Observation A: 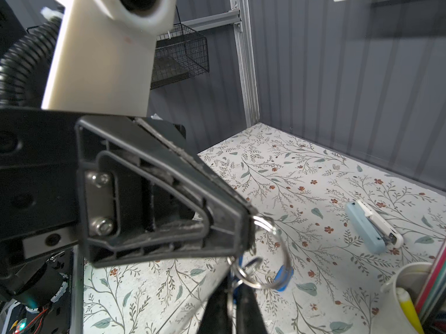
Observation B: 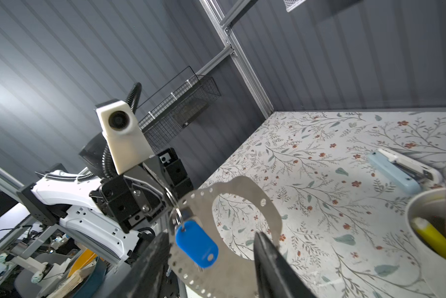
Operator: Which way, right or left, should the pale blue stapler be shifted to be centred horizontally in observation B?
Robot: Left.
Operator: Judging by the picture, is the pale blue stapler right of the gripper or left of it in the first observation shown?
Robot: Right.
